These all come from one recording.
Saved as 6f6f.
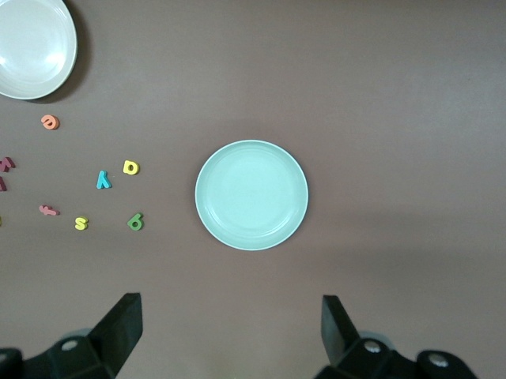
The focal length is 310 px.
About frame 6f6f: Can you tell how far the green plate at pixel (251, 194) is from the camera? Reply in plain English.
55.9 cm, roughly.
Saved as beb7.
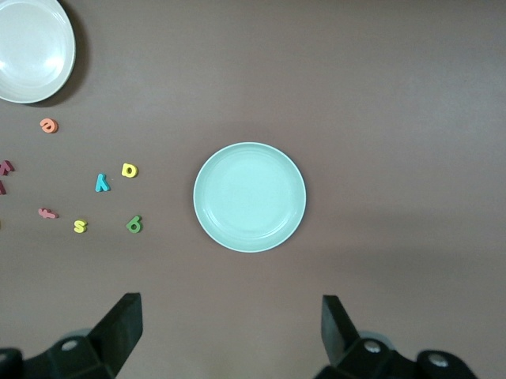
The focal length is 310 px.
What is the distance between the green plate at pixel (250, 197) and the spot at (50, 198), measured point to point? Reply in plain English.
It's about 38.7 cm.
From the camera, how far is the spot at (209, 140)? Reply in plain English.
55.2 cm, roughly.
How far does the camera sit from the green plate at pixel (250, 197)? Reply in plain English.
It's about 56.1 cm away.
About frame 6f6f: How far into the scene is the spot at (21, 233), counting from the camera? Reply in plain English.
59.9 cm from the camera.
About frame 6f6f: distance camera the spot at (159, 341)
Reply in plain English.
The camera is 62.6 cm from the spot at (159, 341).
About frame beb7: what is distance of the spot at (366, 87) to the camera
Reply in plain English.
52.5 cm, roughly.
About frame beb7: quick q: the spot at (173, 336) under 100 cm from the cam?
Yes.
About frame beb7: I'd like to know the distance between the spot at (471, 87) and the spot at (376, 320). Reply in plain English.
Estimated: 45.7 cm.
